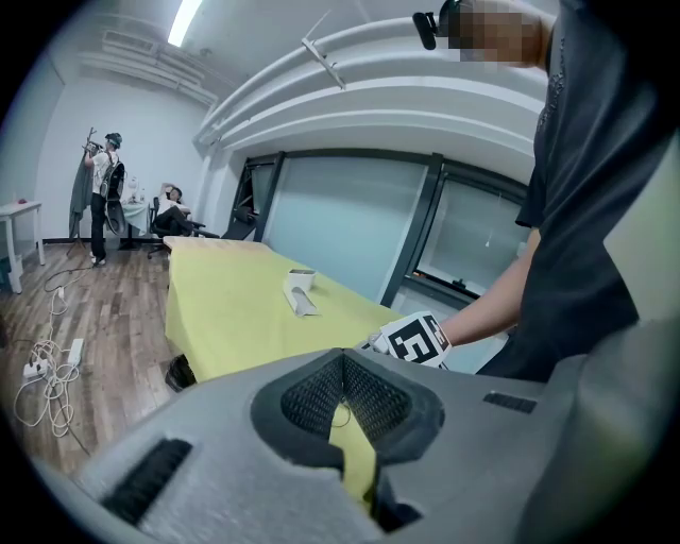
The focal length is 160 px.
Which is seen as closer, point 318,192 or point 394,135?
point 394,135

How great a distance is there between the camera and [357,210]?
1.274m

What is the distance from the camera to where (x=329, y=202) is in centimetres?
140.3

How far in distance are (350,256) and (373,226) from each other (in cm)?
30.9

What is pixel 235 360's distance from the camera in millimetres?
269

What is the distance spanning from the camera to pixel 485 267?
0.973m

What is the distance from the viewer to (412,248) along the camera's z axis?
99.1 centimetres

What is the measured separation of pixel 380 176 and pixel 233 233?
5.267 ft

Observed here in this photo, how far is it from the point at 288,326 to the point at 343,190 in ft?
4.111

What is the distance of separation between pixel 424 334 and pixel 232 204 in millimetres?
2830

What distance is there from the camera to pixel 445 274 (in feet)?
3.785

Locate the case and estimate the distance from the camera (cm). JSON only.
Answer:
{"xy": [302, 292], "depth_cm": 64.9}

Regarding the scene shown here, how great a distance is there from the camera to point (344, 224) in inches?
52.73

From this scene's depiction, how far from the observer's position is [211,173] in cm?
204.8

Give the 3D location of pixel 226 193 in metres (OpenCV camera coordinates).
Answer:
(-1.687, -1.133, 1.976)

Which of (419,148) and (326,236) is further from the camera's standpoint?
(326,236)

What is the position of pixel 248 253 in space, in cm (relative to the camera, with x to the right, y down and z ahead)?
(-59.7, -10.5, 96.1)

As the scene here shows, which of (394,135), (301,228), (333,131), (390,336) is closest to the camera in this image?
(390,336)
